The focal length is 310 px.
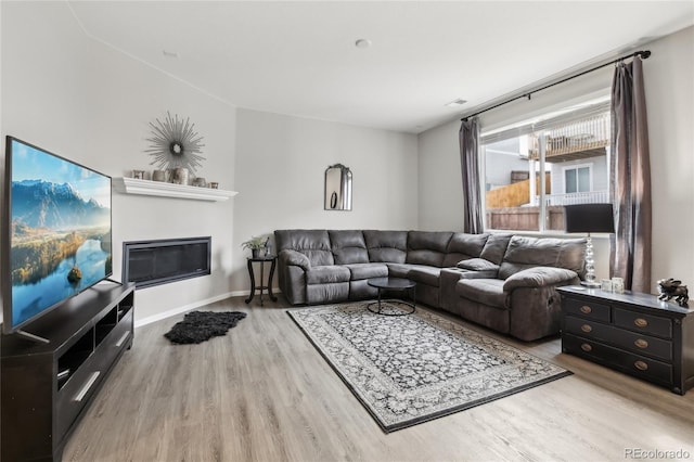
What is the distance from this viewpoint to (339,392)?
1964mm

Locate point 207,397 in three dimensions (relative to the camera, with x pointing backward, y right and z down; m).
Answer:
(-1.89, -0.86, 1.03)

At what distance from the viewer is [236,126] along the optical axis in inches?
174

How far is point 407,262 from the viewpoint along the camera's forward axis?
16.6 feet

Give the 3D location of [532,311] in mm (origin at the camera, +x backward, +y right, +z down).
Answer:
(-2732, 1666, 724)

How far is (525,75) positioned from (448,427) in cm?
360

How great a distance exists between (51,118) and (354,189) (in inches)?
153

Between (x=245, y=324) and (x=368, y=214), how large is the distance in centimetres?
298

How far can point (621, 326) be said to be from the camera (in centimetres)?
222

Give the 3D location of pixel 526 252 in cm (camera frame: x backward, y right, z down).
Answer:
(-344, 202, 24)

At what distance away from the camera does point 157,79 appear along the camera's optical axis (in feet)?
11.0

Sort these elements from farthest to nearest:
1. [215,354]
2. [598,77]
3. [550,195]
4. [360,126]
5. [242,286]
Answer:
[360,126], [242,286], [550,195], [598,77], [215,354]

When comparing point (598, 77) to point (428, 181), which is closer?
point (598, 77)

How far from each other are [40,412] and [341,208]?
4231 millimetres

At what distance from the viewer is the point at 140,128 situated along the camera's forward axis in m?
3.21

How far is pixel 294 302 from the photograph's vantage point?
12.7ft

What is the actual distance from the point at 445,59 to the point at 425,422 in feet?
10.3

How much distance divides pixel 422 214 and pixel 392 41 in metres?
3.47

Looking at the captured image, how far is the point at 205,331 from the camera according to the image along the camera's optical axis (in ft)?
9.64

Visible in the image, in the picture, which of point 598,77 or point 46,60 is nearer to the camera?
point 46,60

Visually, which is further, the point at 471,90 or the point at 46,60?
the point at 471,90

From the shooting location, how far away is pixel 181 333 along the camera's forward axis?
2.85 meters

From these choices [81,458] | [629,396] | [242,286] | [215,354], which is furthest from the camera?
[242,286]
